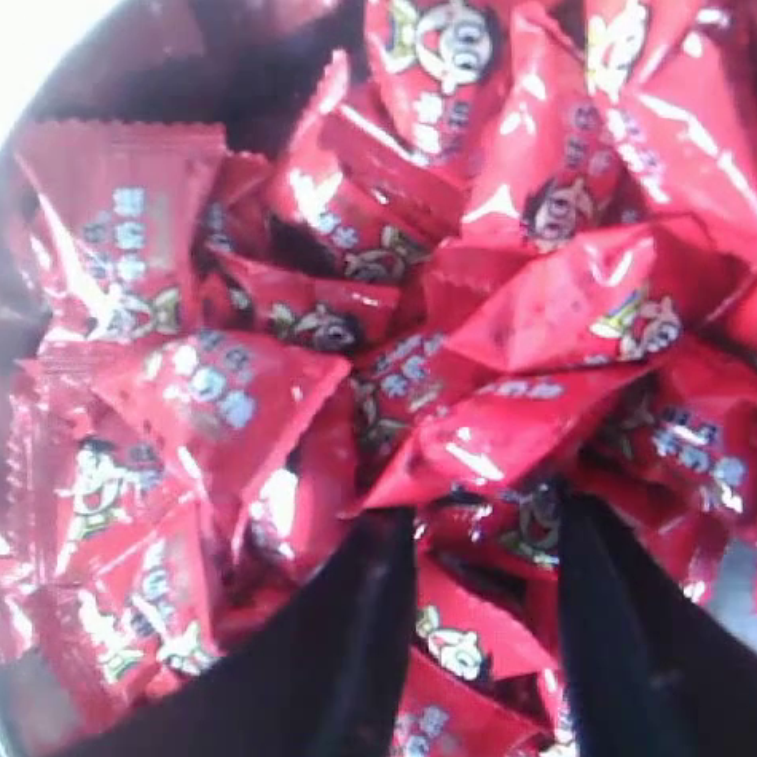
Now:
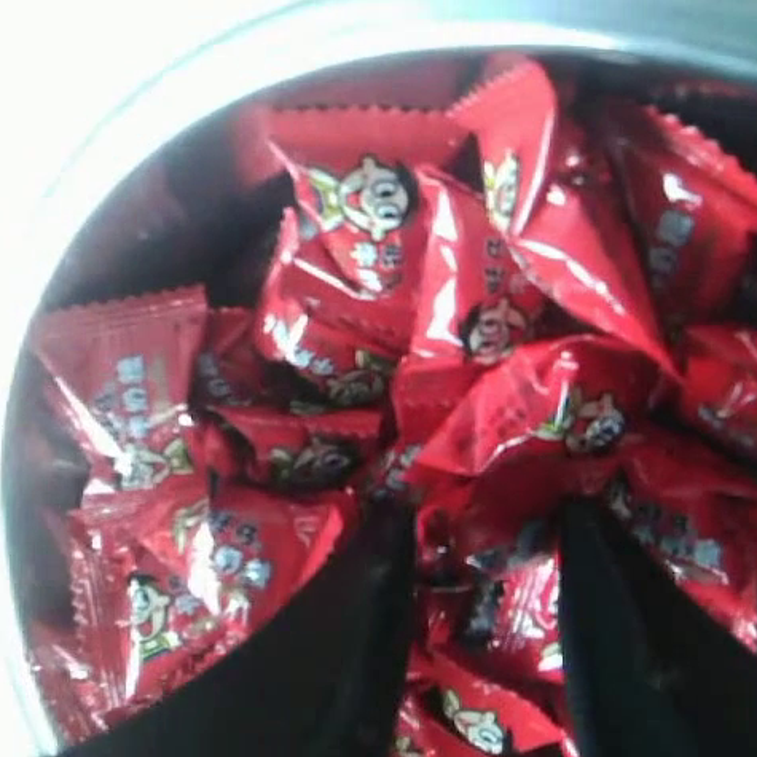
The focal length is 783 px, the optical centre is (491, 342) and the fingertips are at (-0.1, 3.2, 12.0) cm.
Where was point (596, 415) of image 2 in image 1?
[655, 317]
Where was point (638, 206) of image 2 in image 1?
out of view
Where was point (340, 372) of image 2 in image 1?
[361, 248]
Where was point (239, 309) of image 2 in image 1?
[262, 158]
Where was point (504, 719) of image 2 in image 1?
[486, 641]
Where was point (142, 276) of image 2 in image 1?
[155, 102]
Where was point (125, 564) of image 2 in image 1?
[78, 427]
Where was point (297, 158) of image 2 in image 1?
out of view
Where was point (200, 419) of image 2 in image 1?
[198, 272]
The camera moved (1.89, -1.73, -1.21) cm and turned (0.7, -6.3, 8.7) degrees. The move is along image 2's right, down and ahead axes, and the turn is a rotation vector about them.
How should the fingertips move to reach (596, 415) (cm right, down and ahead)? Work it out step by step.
Same point in image 1: (655, 317)
Lens distortion: small
With the camera's turn undone = (655, 317) rotated by (-0.7, 6.3, -8.7) degrees = (742, 294)
Shift in x = 742 - 596 = 146 px
Pixels from centre = 742 - 491 = 251 px
Depth = (focal length · move right - pixels from centre · move ahead) / shift = (783 · 1.89 - 251 · (-1.21)) / 146 = (1479.87 - (-303.71)) / 146 = 1783.58 / 146 = 12.2 cm
Right of the camera = (x - centre x) · depth / focal length = (596 - 491) · 12.2 / 783 = 1.6 cm
Down from the camera = (y - centre y) · depth / focal length = (415 - 342) · 12.2 / 783 = 1.1 cm
From the fingertips = (right, down, depth) - fingertips = (1.6, 1.1, 12.2) - (-0.1, 3.2, 12.0) = (1.7, -2.1, 0.2) cm
Between the fingers? no
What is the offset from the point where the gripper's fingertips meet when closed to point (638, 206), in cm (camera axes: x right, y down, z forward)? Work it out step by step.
Same point in image 1: out of view, so can't triangulate
Depth ≈ 10.2 cm
Right of the camera = (x - centre x) · depth / focal length = (638 - 491) · 10.2 / 783 = 1.9 cm
Down from the camera = (y - centre y) · depth / focal length = (206 - 342) · 10.2 / 783 = -1.8 cm
From the fingertips = (right, down, depth) - fingertips = (1.9, -1.8, 10.2) - (-0.1, 3.2, 12.0) = (2.0, -5.0, -1.8) cm
Between the fingers? no
